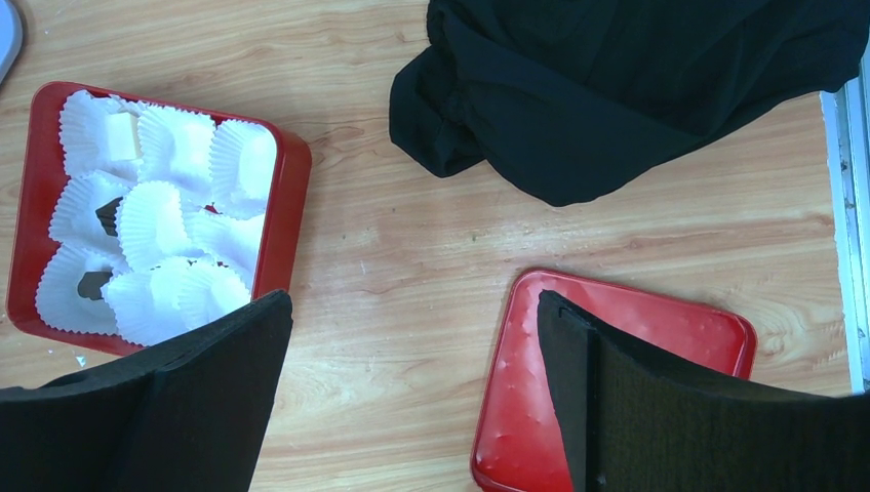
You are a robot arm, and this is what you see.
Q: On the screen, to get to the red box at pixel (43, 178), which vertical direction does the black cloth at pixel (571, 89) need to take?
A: down
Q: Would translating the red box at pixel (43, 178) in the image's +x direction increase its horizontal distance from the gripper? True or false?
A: false
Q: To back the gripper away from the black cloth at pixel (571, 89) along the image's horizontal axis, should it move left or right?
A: left
